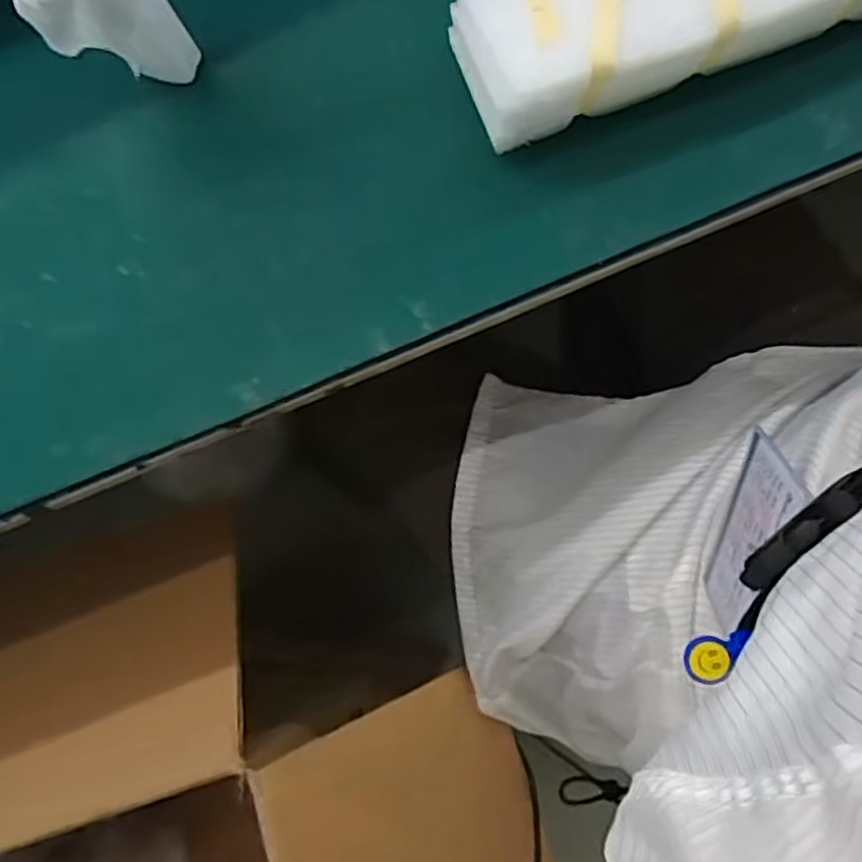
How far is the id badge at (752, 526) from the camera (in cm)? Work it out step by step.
Edge pixels: (784, 455), (721, 632)
True span ≈ 9.2 cm
Span in the image = √((784 - 721)² + (632 - 455)²) = 188 px
Focal length ≈ 730 px
Depth = focal length · true span / span in the image = 730 · 9.2 / 188 = 35.7 cm
